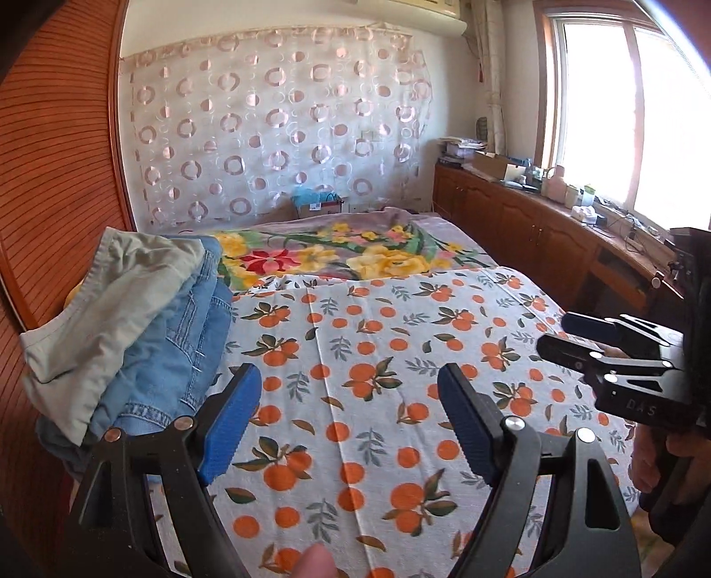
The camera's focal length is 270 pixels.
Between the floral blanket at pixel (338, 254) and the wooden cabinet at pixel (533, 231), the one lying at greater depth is the wooden cabinet.
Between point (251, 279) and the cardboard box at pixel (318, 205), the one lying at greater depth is the cardboard box at pixel (318, 205).
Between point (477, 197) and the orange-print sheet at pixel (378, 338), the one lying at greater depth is point (477, 197).
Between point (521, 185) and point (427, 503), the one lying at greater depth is point (521, 185).
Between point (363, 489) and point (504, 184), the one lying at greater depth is point (504, 184).
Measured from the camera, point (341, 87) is 1.5 m away.
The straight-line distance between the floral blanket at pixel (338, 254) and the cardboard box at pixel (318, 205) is 0.9 m.
